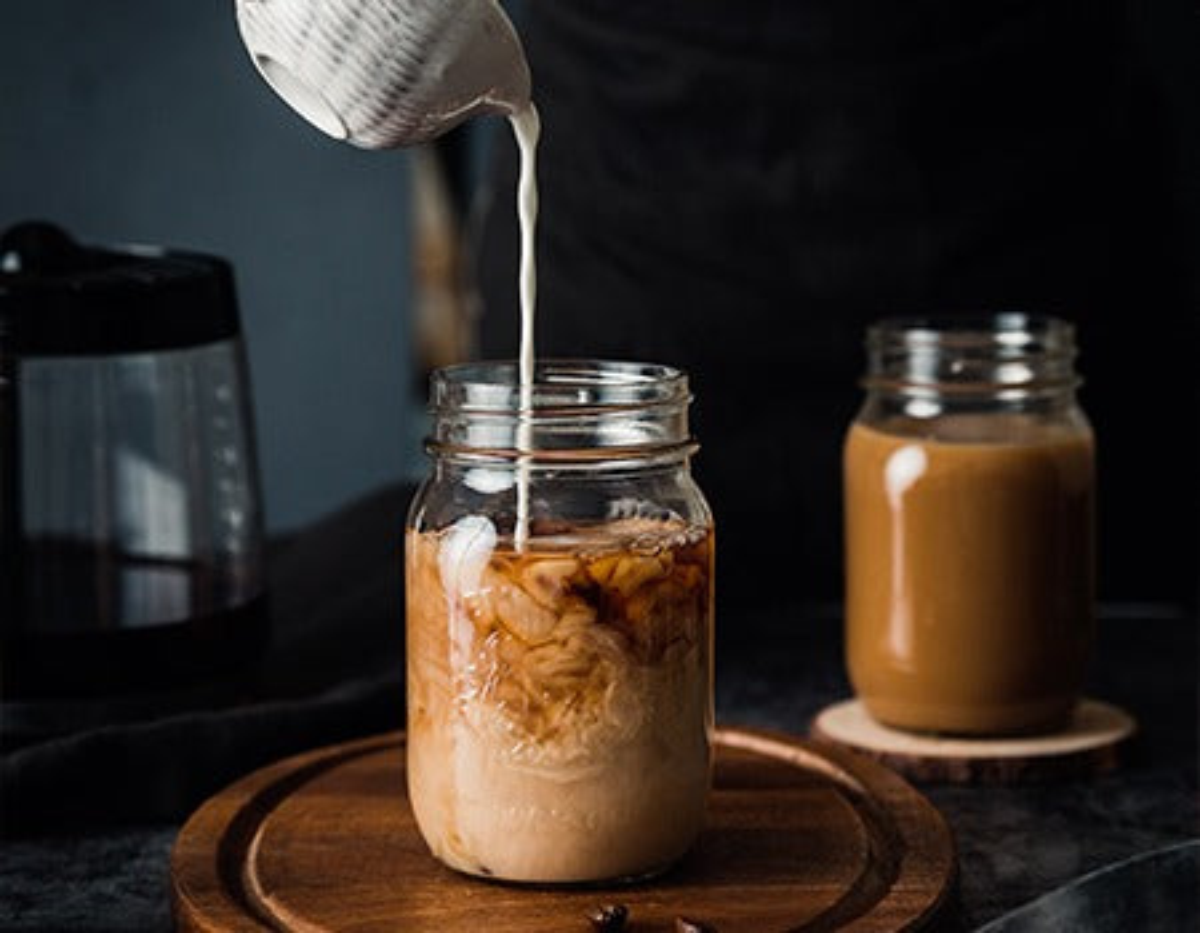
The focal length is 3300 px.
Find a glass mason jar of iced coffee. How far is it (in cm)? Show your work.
Location: (561, 622)
Opposite edges: (561, 361), (561, 878)
Span in pixels = 878 - 361 = 517 px
Real span ~ 13.8 cm
Depth = focal length * real span / span in pixels = 3300 * 13.8 / 517 = 88.1 cm
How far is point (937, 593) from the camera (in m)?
1.024
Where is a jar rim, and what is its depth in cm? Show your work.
Location: (561, 411)
Opposite edges: (430, 409), (686, 411)
Span in pixels = sqrt((686 - 430)**2 + (411 - 409)**2) = 256 px
Real span ~ 6.9 cm
Depth = focal length * real span / span in pixels = 3300 * 6.9 / 256 = 88.9 cm
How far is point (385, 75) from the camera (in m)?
0.851
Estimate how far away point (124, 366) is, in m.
1.075
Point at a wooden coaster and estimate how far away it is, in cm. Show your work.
Location: (985, 753)
Opposite edges: (814, 737), (1118, 750)
Span in pixels = sqrt((1118 - 814)**2 + (750 - 737)**2) = 304 px
Real span ~ 9.4 cm
Depth = focal length * real span / span in pixels = 3300 * 9.4 / 304 = 102.0 cm
